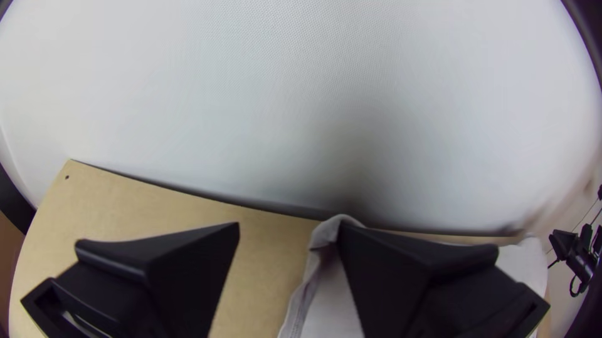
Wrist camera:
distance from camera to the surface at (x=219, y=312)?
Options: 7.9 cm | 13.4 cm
13.4 cm
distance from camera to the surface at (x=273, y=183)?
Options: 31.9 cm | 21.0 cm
21.0 cm
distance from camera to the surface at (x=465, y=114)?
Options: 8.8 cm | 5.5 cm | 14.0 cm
14.0 cm
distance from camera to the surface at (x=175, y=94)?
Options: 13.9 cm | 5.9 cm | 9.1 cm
13.9 cm
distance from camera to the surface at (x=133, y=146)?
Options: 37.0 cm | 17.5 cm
17.5 cm
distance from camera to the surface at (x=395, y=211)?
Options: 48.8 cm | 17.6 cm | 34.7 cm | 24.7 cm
24.7 cm
